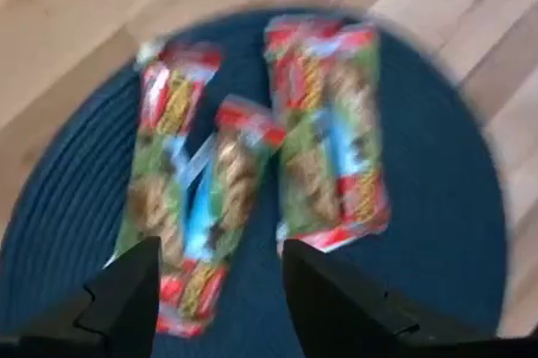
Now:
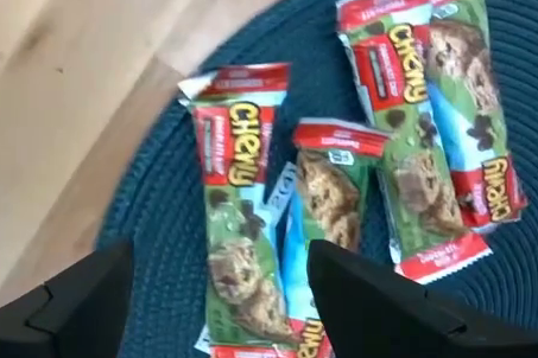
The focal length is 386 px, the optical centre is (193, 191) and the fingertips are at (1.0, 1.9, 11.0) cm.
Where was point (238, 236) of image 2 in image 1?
[155, 175]
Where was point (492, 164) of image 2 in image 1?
[363, 175]
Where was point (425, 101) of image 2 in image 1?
[319, 111]
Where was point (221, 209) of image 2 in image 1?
[146, 149]
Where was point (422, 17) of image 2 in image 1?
[327, 52]
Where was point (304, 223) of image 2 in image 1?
[211, 181]
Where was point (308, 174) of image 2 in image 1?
[221, 143]
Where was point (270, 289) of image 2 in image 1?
[171, 224]
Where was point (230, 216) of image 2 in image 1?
[153, 157]
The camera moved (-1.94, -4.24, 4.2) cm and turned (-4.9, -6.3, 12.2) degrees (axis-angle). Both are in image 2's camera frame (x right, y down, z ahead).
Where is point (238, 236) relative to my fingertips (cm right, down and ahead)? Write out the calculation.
Match in image 1: (155, 175)
Lens distortion: small
Corrected for the turn = (155, 175) rotated by (4.9, 6.3, -12.2) degrees = (191, 146)
Disparity in y = 146 − 236 = -90 px
Pixels from centre = 146 − 191 = -45 px
Depth = (focal length × move down − pixels from centre × move ahead) / disparity = (386 × (-4.24) − (-45) × 4.2) / (-90) = (-1636.64 − (-189)) / (-90) = -1447.64 / (-90) = 16.1 cm
Right of the camera = (x − centre x) × depth / focal length = (238 − 193) × 16.1 / 386 = 1.9 cm
Down from the camera = (y − centre y) × depth / focal length = (236 − 191) × 16.1 / 386 = 1.9 cm
From the fingertips = (right, down, depth) − fingertips = (1.9, 1.9, 16.1) − (1.0, 1.9, 11.0) = (0.9, 0.0, 5.1) cm
Between the fingers? no
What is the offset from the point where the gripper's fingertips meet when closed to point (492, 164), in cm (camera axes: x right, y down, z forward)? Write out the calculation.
Match in image 1: (363, 175)
Lens distortion: small
Corrected for the turn = (363, 175) rotated by (4.9, 6.3, -12.2) degrees = (407, 97)
Disparity in x = 407 − 492 = -85 px
Pixels from centre = 407 − 193 = 214 px
Depth = (focal length × move right − pixels from centre × move ahead) / disparity = (386 × (-1.94) − 214 × 4.2) / (-85) = (-748.84 − 898.8) / (-85) = -1647.64 / (-85) = 19.4 cm
Right of the camera ≈ 15.2 cm
Down from the camera ≈ -1.4 cm
From the fingertips = (right, down, depth) − fingertips = (15.2, -1.4, 19.4) − (1.0, 1.9, 11.0) = (14.2, -3.3, 8.4) cm
Between the fingers? no
